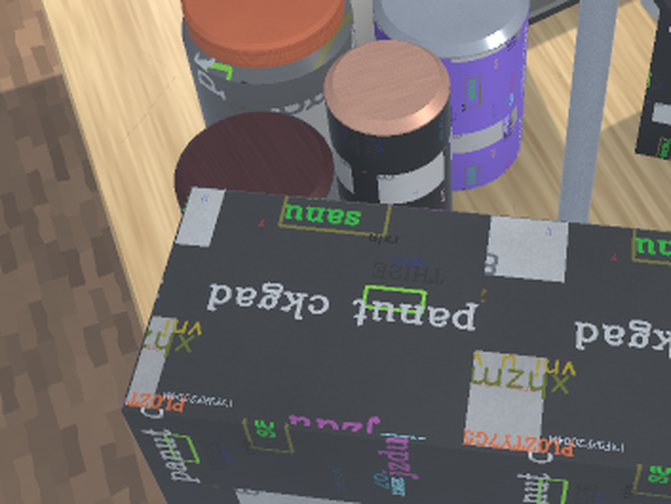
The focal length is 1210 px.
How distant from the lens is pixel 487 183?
2.062 feet

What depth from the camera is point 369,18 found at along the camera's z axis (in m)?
0.69

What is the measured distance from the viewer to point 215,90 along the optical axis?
548 millimetres

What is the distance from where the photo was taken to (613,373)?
24.7 cm

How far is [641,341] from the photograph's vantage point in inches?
9.87

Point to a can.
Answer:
(472, 44)

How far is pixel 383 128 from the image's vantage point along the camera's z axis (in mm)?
491

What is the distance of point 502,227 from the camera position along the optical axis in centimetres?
27.0

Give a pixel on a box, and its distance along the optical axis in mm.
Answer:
[550, 468], 243 mm

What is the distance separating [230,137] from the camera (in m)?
0.51
